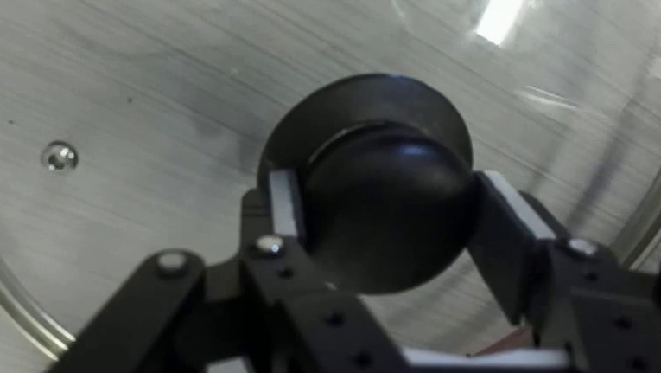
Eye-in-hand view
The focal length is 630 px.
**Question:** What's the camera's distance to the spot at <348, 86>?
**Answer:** around 0.171 metres

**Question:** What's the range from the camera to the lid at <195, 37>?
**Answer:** around 0.200 metres

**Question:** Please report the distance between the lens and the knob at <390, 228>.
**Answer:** around 0.160 metres

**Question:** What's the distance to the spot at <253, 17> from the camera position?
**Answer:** around 0.201 metres

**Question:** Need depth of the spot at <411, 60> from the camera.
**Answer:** around 0.221 metres

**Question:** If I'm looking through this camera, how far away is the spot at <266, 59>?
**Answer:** around 0.209 metres

